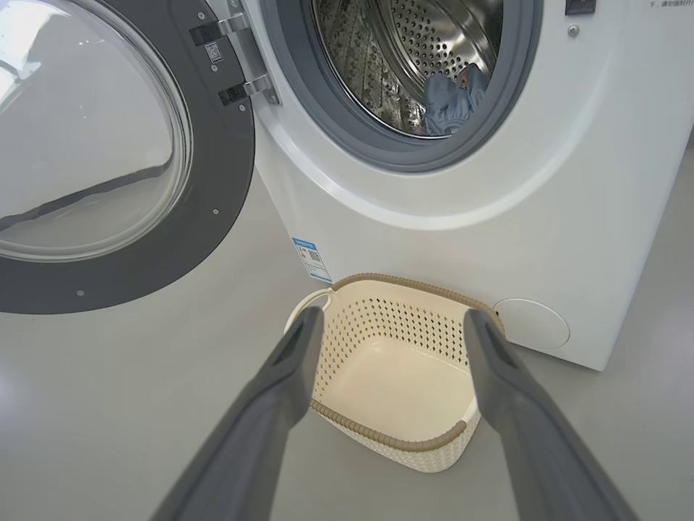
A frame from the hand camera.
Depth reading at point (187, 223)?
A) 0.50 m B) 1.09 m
A
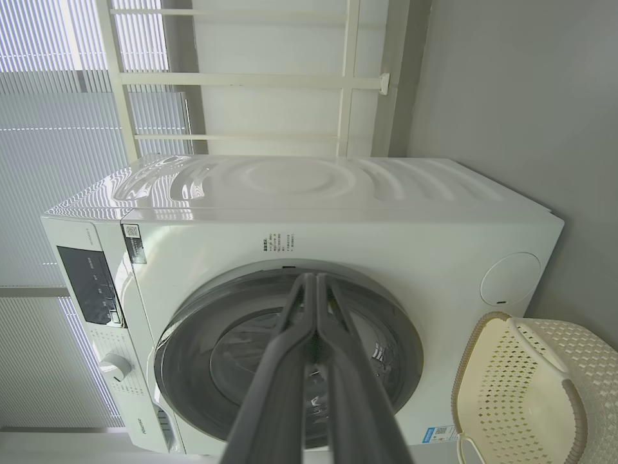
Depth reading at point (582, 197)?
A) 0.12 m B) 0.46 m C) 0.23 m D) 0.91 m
B
